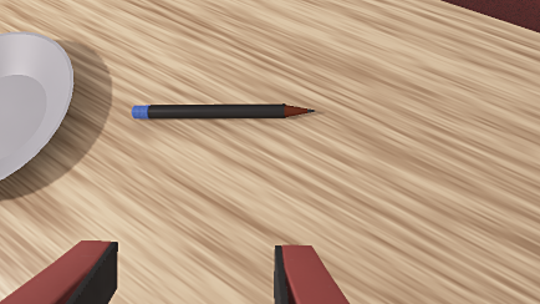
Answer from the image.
Q1. Quick sanity check: is point (37, 223) closer than 0.5 metres to the end effector tips? Reply YES or NO.
A1. YES

Q2. Quick sanity check: is the pen @ (218, 111) closer than 0.18 metres to the end effector tips? Reply YES or NO.
A2. NO

Q3. Quick sanity check: is point (21, 127) closer than 0.7 metres to the end effector tips? Reply YES or NO.
A3. YES

